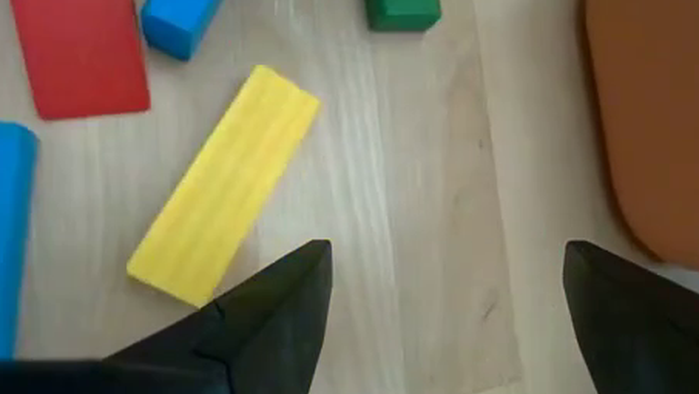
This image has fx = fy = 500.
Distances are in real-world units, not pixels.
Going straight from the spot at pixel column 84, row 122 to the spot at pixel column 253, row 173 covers five centimetres.
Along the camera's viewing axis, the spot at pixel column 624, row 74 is nineteen centimetres out.
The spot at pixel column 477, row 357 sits eighteen centimetres from the camera.
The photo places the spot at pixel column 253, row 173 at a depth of fifteen centimetres.
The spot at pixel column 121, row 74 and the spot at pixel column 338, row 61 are seven centimetres apart.
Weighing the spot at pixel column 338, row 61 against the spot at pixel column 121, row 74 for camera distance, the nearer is the spot at pixel column 121, row 74.
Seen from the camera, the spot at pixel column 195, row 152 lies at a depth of sixteen centimetres.
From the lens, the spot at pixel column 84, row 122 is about fifteen centimetres away.
